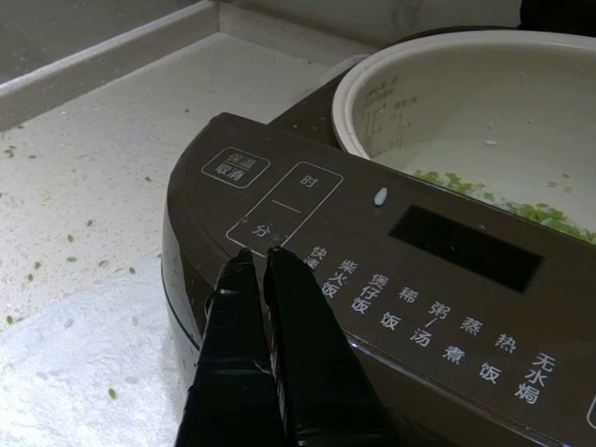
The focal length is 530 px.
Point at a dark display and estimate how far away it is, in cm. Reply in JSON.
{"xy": [490, 257], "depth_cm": 15.7}
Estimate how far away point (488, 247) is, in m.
0.160
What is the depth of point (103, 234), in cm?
46.9
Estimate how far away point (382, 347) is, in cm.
14.3
